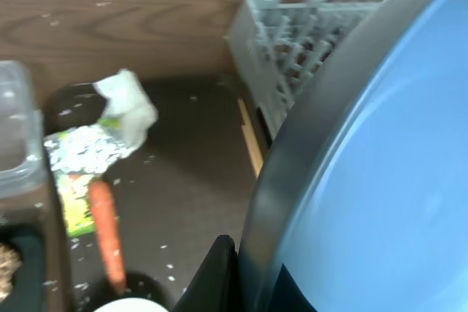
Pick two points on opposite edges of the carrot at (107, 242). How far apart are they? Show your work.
Physical size ≈ 13.2 cm
Edges: (98, 181), (116, 292)
Size in pixels = √((116 - 98)² + (292 - 181)²) = 112 px
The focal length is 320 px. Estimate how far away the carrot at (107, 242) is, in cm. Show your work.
Distance = focal length · physical size / size in pixels = 320 · 13.2 / 112 = 37.7 cm
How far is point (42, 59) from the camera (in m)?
0.462
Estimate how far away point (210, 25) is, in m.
0.580
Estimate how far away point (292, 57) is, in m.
0.583
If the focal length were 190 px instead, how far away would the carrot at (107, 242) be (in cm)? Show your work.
Distance = focal length · physical size / size in pixels = 190 · 13.2 / 112 = 22.4 cm
